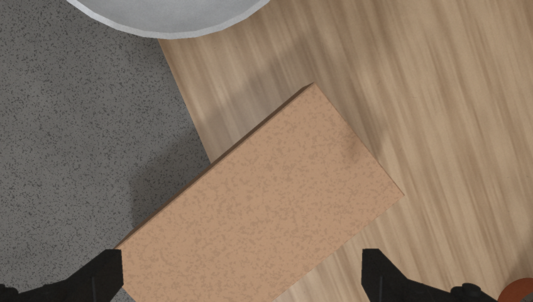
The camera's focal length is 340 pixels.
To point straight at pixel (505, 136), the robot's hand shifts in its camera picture up.
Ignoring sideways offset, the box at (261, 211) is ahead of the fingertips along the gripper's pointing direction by 5.1 cm.
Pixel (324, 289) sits 13.0 cm from the gripper's fingertips.
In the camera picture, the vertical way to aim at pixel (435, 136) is up.
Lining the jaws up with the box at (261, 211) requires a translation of 0.6 cm to the right and 0.5 cm up.
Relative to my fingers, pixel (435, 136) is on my right.
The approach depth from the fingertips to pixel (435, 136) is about 10.4 cm.
